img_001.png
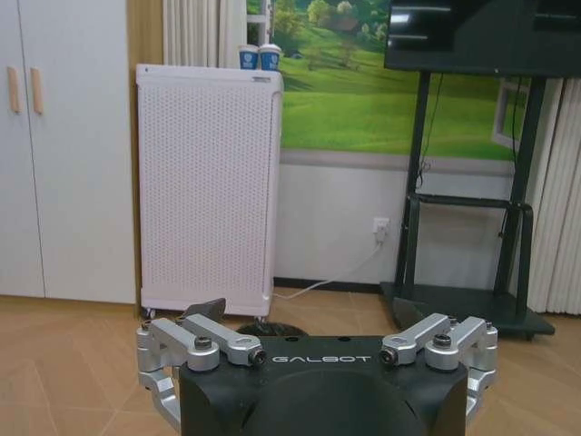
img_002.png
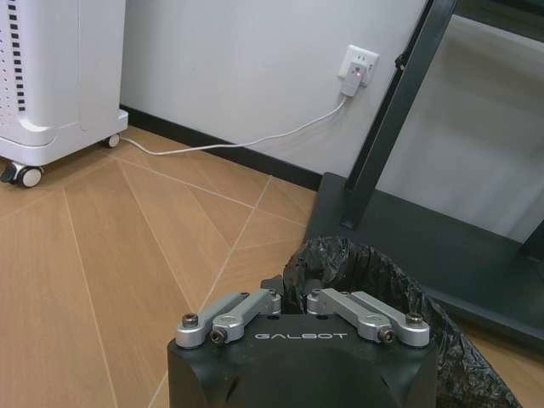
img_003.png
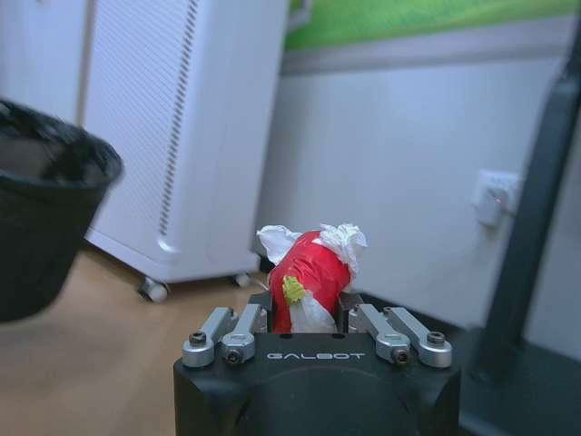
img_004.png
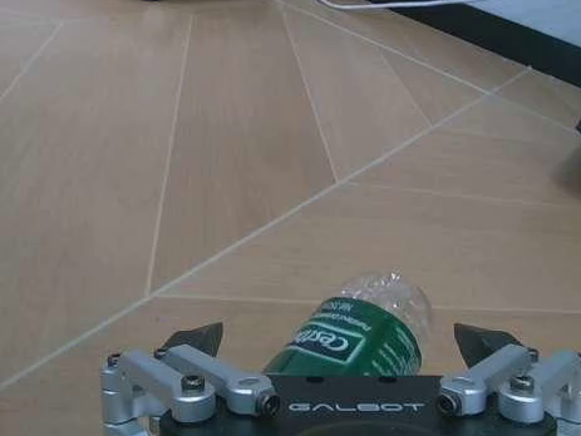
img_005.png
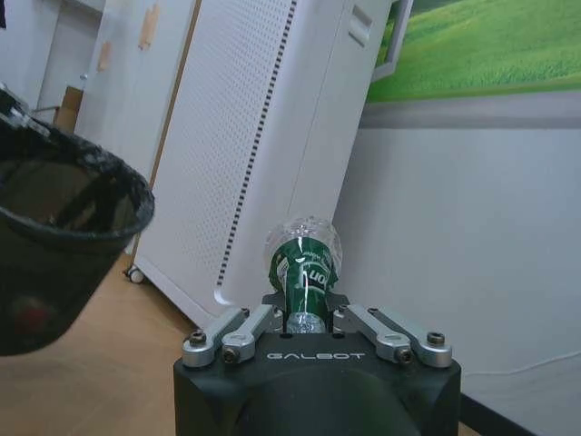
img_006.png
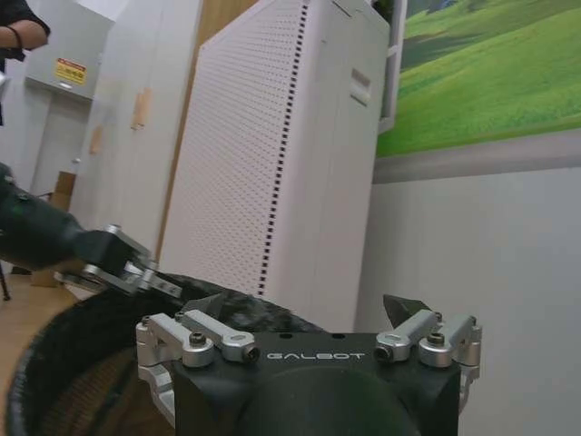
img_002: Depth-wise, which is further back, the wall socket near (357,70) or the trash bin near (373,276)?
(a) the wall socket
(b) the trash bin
(a) the wall socket
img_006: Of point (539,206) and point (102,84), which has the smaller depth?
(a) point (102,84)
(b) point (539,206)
(b) point (539,206)
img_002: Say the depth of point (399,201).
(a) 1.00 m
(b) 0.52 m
(a) 1.00 m
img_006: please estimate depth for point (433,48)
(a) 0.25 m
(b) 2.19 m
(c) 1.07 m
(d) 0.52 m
(c) 1.07 m
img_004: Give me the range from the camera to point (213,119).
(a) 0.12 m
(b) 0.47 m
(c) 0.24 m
(b) 0.47 m
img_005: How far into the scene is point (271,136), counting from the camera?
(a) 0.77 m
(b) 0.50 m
(a) 0.77 m
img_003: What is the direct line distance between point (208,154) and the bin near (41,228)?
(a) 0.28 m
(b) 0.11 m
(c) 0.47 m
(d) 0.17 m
(c) 0.47 m
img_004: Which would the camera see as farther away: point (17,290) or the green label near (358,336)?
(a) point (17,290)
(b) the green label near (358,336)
(a) point (17,290)
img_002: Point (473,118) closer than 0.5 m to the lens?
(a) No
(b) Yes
(a) No
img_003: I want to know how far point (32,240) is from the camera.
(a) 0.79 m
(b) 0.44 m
(b) 0.44 m
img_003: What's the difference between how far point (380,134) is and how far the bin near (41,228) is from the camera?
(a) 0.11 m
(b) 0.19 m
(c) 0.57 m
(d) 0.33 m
(c) 0.57 m
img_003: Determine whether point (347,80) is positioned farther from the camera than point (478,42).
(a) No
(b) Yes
(b) Yes
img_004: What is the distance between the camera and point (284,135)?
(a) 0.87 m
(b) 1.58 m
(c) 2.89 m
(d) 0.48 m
(d) 0.48 m
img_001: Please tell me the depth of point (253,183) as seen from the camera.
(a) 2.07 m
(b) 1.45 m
(b) 1.45 m
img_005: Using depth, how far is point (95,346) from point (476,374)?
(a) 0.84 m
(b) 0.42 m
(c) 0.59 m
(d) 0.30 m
(a) 0.84 m
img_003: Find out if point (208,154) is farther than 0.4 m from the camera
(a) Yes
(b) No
(a) Yes
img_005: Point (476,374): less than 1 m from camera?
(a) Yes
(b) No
(a) Yes
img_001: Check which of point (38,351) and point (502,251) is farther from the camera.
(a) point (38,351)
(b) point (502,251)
(b) point (502,251)
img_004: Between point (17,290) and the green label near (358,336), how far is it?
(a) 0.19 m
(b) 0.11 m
(a) 0.19 m
